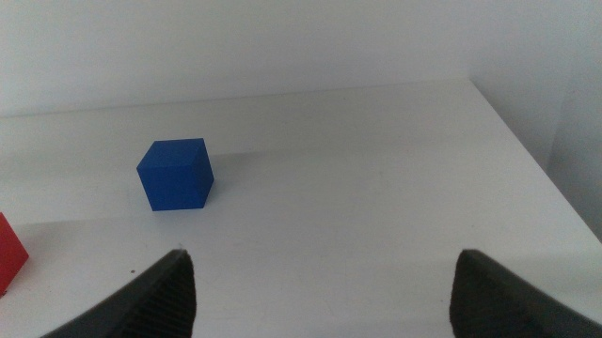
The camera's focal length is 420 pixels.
As the frame is displayed, does the blue cube seen at (174, 167) sit down or up from the red cube seen at (13, 253)? up
Which horizontal direction should the blue cube seen at (174, 167) be moved so that it is in the centre of the image, not off to one side? right
Is the red cube seen at (13, 253) sitting left or right of the blue cube seen at (174, 167) in the photo? left
